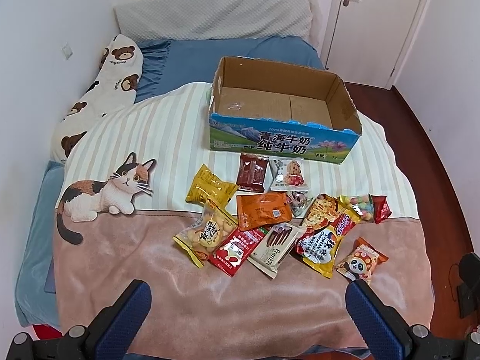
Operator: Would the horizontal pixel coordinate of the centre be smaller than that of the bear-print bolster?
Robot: no
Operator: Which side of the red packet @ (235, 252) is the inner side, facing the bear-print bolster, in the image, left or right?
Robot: left
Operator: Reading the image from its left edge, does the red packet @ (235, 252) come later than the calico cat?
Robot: yes
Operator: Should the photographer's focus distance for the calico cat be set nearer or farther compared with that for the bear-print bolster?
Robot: nearer
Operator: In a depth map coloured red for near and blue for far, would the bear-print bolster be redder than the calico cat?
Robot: no
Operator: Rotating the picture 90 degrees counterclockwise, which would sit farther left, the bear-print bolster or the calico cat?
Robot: the bear-print bolster
